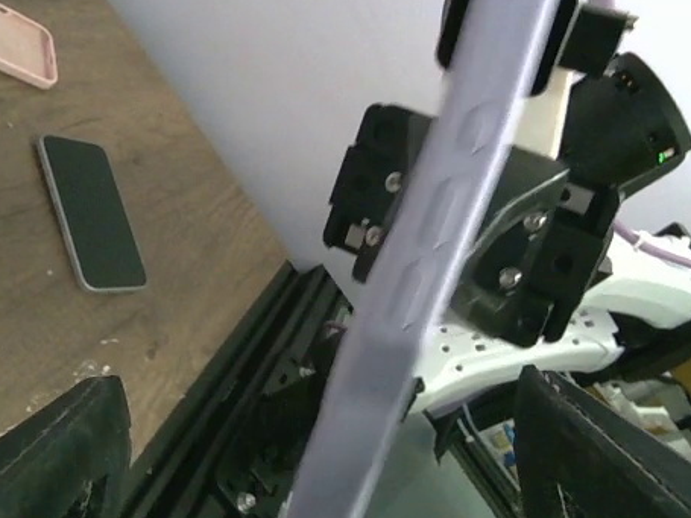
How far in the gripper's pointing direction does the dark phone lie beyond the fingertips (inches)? 14.0 inches along the approach axis.
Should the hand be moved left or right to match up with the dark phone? Left for the dark phone.
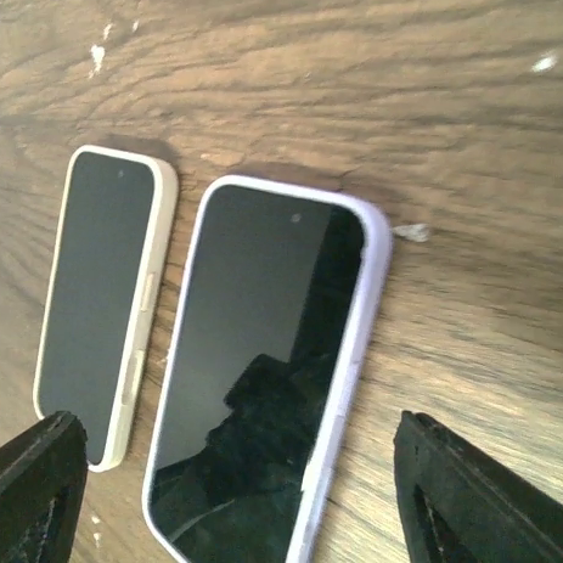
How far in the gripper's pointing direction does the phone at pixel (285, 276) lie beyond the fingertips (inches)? 2.7 inches along the approach axis.
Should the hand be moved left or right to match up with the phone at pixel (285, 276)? Right for the phone at pixel (285, 276).
